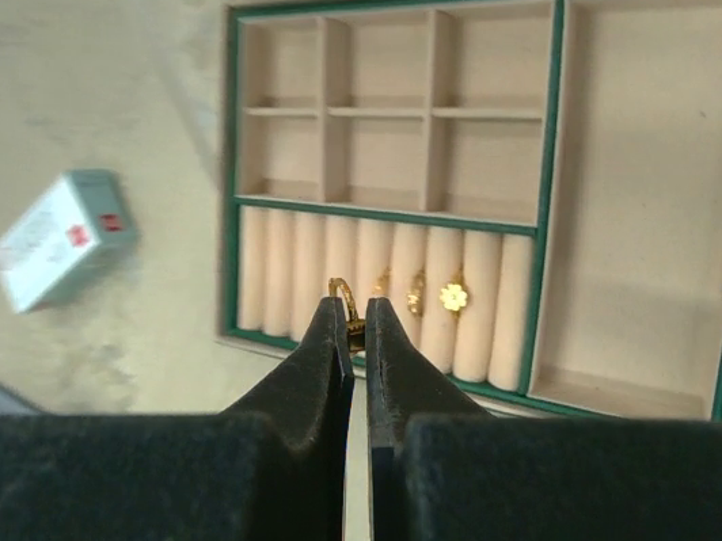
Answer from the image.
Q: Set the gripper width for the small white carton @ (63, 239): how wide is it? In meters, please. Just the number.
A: 0.057
